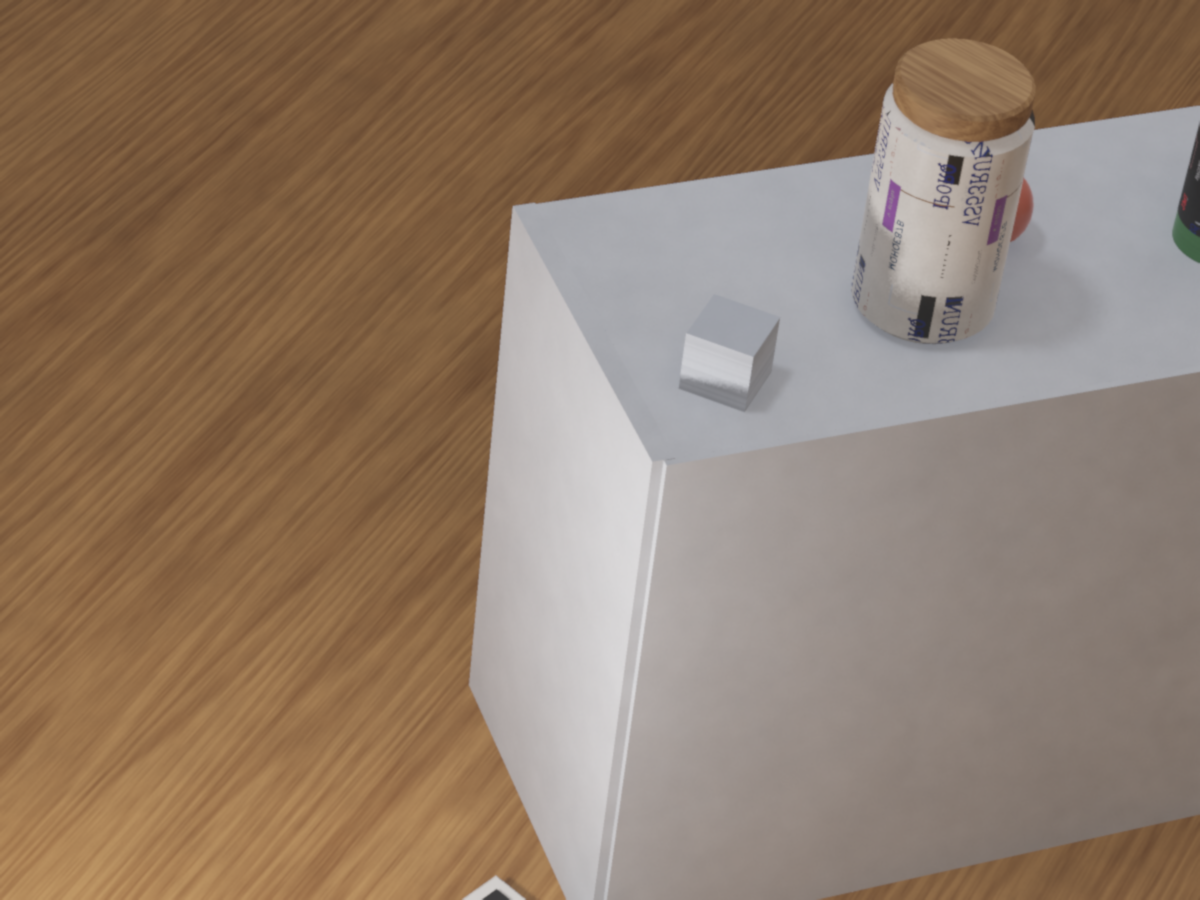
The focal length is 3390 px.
max dimension of the jar near column 944, row 191:
0.15 m
the block near column 729, row 352 depth:
1.58 m
the jar near column 944, row 191 z distance from camera:
1.58 m
